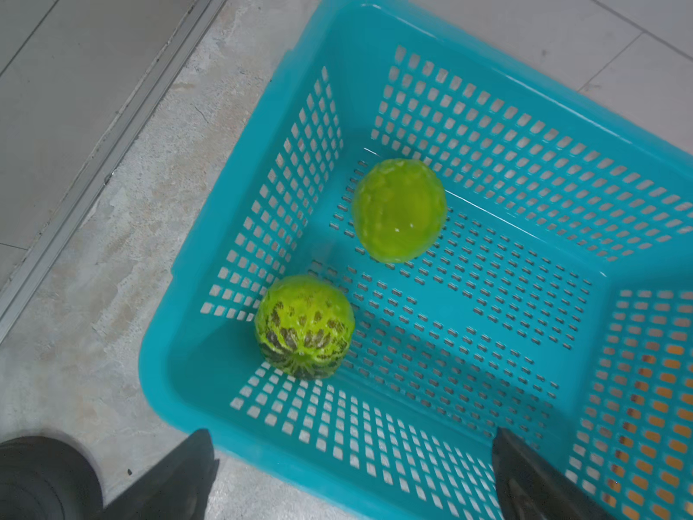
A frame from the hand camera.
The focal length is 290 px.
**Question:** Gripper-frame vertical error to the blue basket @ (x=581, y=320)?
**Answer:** Down 7.1 cm.

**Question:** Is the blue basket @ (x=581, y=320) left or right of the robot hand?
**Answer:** Right.

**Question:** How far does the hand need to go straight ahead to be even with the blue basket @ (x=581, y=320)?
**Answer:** 16.0 cm.

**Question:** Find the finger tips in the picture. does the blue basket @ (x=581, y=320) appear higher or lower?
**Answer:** Higher.

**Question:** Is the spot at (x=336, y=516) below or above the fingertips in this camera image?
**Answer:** Below.

